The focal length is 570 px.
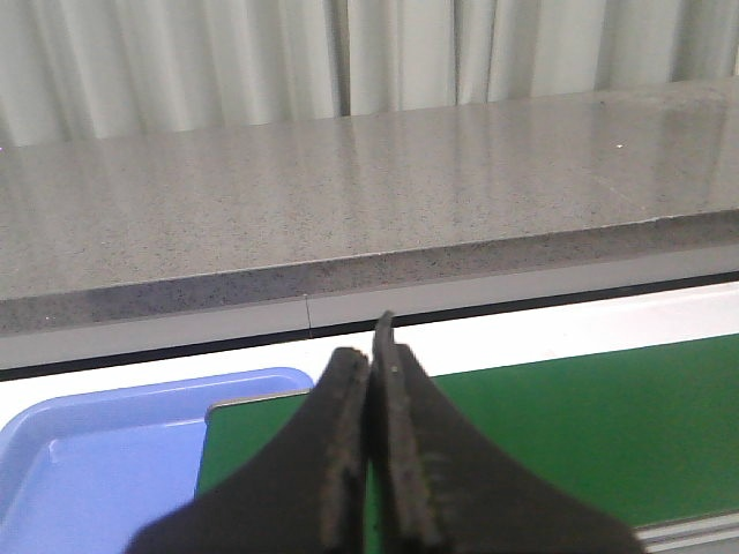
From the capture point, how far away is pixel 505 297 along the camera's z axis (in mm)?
612

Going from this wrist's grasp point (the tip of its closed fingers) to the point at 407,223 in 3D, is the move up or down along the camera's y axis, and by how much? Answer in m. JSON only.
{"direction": "up", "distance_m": 0.067}

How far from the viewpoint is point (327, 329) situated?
59.8 centimetres

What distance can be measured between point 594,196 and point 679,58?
0.706 m

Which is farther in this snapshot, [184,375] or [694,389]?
[184,375]

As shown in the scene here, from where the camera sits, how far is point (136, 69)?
102.1 cm

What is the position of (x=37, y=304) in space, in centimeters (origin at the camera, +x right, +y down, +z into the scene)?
(-30.7, 4.6, 53.0)

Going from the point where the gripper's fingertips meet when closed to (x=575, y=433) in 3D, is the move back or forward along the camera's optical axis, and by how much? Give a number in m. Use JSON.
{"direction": "forward", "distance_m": 0.255}

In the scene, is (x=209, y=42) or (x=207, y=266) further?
(x=209, y=42)

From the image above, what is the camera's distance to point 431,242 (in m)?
0.579

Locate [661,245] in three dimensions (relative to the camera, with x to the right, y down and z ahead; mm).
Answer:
(307, -9, 606)

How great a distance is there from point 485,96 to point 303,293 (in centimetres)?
71.6

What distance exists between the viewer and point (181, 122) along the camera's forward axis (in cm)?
103.9

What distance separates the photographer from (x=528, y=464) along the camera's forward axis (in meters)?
0.352

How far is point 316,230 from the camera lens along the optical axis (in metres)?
0.623

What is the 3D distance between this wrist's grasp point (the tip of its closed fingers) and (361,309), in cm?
47.6

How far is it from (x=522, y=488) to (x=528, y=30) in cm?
117.4

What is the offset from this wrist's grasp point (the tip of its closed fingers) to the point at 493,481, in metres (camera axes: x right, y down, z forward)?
(0.015, -0.006, -0.048)

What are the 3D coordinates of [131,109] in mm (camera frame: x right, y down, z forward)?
(-436, -265, 1046)

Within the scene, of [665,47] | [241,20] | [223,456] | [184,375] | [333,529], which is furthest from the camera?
[665,47]

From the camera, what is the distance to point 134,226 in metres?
0.657

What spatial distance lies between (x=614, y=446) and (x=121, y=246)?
50.4 cm

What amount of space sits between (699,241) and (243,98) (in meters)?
0.778

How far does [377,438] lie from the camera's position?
0.106 meters

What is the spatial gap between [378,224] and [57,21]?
70.5cm

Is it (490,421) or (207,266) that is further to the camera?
(207,266)

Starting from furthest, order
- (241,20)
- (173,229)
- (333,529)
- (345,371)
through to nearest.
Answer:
1. (241,20)
2. (173,229)
3. (345,371)
4. (333,529)
